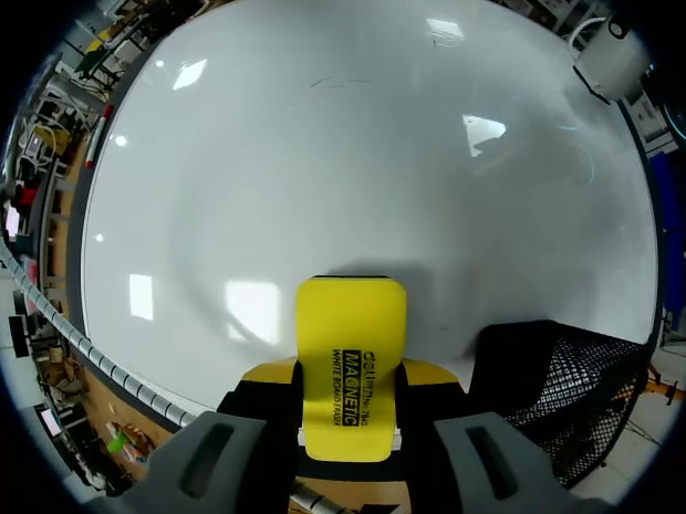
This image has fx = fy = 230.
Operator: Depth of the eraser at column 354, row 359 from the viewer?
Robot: 0.093 metres.
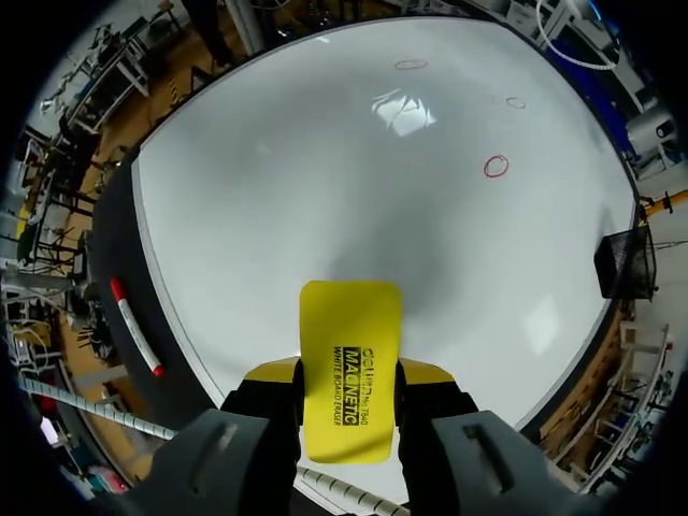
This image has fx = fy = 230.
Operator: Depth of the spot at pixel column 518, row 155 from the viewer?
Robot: 0.180 metres.
